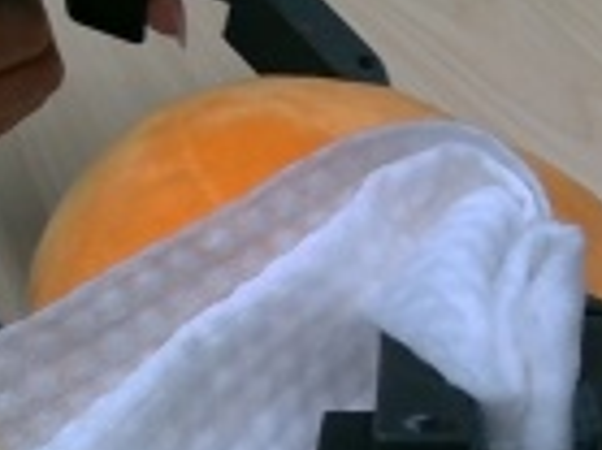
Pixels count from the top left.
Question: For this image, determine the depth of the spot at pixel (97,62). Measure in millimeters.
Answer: 362 mm

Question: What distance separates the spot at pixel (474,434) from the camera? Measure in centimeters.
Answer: 7.5 cm

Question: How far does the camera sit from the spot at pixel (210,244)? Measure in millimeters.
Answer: 108 mm

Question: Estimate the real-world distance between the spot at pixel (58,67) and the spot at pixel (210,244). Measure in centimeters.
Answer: 13.5 cm

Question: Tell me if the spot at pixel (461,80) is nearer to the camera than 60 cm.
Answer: yep

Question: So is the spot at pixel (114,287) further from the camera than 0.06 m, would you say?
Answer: yep

